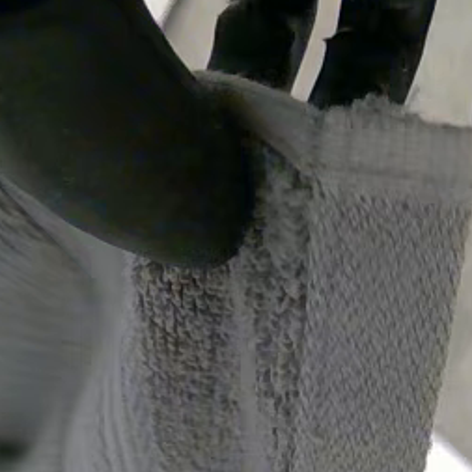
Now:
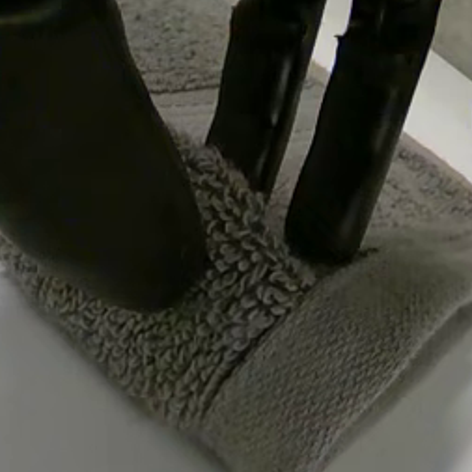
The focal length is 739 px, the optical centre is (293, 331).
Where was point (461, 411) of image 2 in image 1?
out of view
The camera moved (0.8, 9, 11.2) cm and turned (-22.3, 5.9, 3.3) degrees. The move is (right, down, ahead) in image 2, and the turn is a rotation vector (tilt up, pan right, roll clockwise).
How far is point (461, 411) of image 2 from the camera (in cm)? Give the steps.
In image 1: out of view, so can't triangulate
Depth by eye ≈ 28.1 cm
